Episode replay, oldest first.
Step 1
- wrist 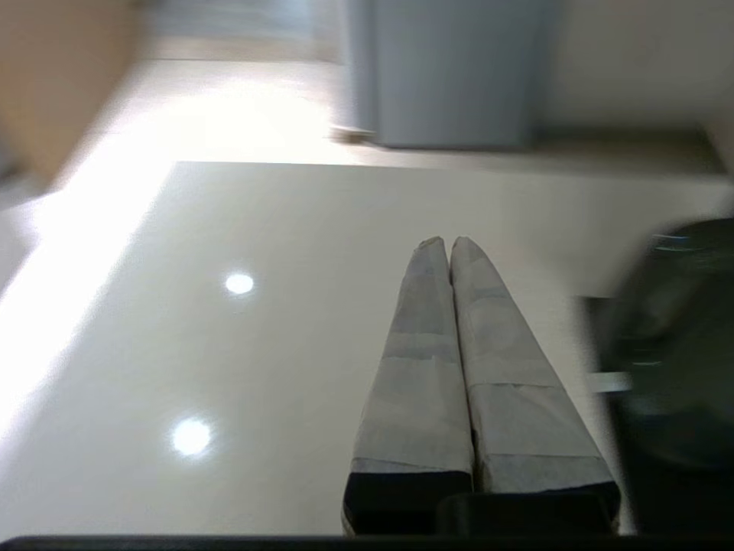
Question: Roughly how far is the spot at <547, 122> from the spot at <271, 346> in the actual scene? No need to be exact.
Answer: 1.5 meters

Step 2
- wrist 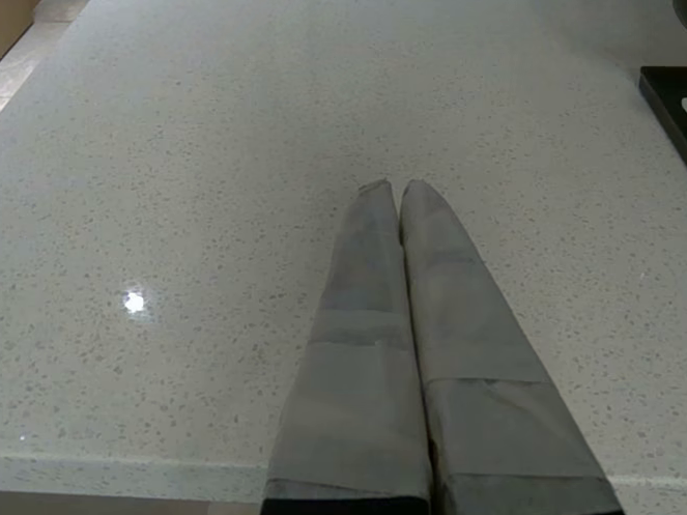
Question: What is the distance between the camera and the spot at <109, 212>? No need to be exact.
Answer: 0.5 meters

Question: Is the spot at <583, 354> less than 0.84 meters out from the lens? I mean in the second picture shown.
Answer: Yes

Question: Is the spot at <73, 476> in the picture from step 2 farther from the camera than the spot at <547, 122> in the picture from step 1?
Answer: No

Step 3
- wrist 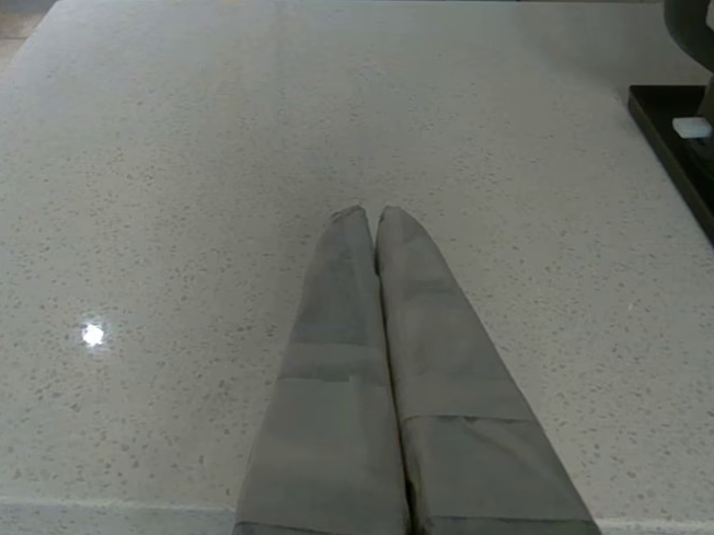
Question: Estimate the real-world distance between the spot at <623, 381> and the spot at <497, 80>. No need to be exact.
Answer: 0.3 meters

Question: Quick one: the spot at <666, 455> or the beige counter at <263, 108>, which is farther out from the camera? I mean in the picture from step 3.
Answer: The beige counter at <263, 108>

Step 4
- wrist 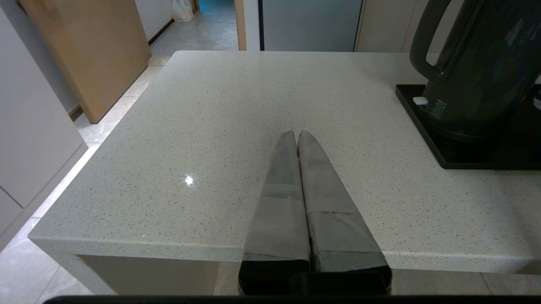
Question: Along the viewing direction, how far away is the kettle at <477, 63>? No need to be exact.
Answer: 0.4 meters

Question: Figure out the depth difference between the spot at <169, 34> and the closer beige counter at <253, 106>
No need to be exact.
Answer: 3.2 meters

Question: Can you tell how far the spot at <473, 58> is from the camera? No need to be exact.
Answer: 0.4 meters

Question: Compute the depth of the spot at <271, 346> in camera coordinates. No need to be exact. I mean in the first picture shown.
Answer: 0.5 meters

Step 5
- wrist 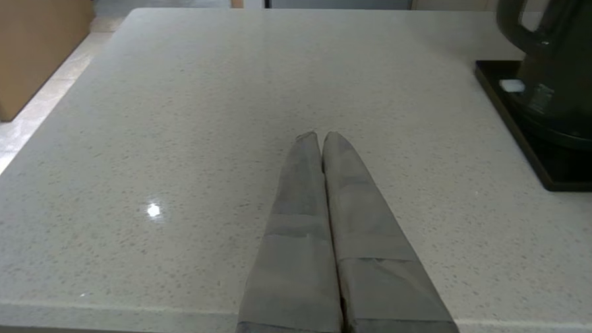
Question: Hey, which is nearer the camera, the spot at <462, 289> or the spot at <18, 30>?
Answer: The spot at <462, 289>

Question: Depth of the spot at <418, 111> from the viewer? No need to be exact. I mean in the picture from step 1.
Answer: 1.7 meters

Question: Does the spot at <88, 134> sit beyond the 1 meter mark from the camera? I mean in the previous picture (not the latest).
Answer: Yes

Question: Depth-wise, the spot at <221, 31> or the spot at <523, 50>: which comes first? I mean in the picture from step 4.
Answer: The spot at <523, 50>

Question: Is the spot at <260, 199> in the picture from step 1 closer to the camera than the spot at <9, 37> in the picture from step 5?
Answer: Yes

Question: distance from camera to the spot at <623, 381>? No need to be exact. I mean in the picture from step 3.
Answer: 0.4 meters

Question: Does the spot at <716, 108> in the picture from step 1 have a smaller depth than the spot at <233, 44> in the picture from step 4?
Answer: Yes

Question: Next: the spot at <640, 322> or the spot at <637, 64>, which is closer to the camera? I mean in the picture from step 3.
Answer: The spot at <640, 322>

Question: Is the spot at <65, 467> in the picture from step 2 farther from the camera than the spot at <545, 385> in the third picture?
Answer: No

